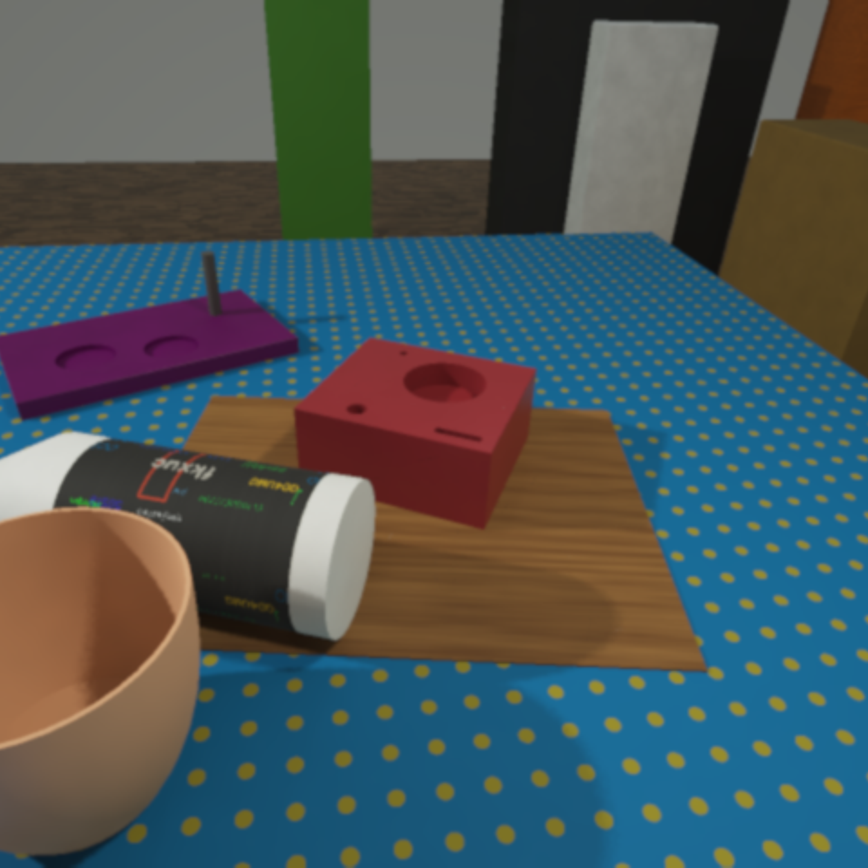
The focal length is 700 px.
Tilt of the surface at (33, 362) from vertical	90°
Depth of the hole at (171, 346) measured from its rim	4 mm
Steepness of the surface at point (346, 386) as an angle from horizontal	0°
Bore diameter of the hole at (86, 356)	41 mm
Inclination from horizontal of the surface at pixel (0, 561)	88°
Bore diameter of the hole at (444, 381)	48 mm
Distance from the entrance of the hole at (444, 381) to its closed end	15 mm
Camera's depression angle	32°
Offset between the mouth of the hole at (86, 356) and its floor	4 mm
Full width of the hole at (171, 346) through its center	40 mm
